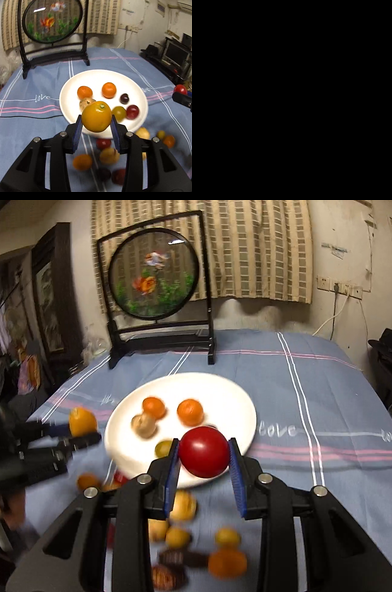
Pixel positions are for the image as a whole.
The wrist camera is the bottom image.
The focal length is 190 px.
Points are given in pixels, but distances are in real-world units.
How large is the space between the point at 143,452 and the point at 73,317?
1.59m

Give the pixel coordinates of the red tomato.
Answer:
(204, 452)

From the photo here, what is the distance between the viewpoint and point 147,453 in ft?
0.93

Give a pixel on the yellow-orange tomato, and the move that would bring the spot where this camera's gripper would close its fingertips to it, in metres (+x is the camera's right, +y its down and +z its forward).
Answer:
[82,422], offset (-0.135, -0.009, 0.049)

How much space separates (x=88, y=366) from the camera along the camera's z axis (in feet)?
1.94

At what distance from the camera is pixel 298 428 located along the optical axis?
0.891ft

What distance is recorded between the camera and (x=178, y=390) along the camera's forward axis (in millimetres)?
395

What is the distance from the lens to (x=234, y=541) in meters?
0.15

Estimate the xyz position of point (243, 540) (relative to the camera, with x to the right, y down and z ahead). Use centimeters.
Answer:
(5.3, 16.7, 16.1)

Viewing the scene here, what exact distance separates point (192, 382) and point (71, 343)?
4.988ft

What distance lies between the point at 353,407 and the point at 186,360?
46.1 centimetres

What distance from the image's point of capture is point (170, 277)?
450 mm

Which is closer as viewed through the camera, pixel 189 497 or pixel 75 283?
pixel 189 497

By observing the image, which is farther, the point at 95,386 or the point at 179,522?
the point at 95,386

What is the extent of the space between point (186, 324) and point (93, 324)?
132.9cm

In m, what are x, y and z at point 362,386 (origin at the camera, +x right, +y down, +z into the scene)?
(0.413, -0.024, 0.324)

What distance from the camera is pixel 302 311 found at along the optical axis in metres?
0.91

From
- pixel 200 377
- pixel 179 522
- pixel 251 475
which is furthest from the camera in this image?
pixel 200 377

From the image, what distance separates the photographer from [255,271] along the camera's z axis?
80.8 centimetres
